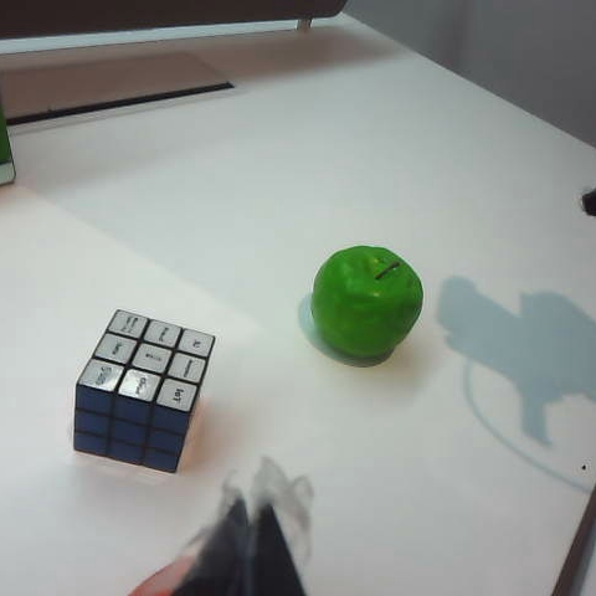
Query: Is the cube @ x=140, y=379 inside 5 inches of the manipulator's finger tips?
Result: no
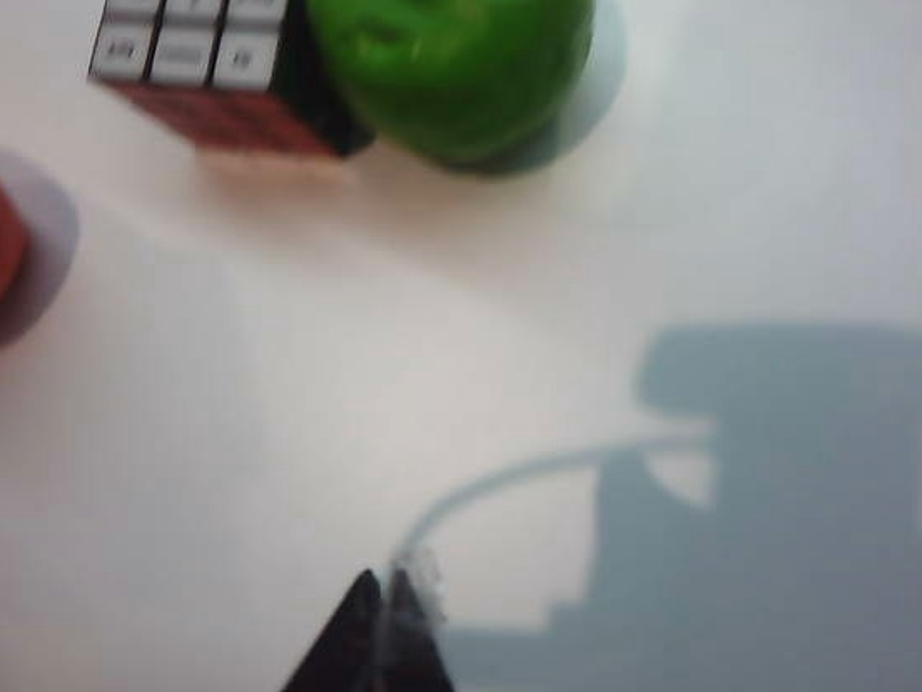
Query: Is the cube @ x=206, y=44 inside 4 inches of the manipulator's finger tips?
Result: no
